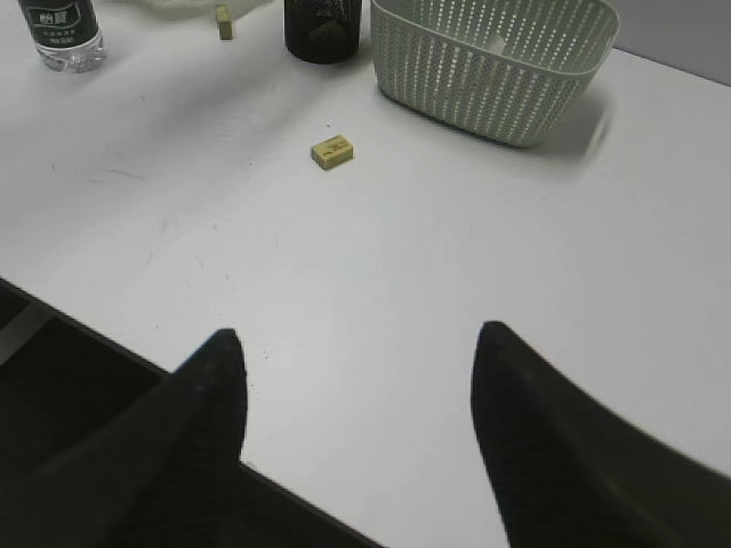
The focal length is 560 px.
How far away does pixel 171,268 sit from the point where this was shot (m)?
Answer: 0.400
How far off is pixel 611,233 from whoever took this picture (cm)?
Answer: 45.3
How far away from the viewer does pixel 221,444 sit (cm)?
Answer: 10.1
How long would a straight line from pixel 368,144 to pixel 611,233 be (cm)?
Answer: 21.7
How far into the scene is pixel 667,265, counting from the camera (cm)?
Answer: 43.7
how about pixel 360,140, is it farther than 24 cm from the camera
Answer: yes
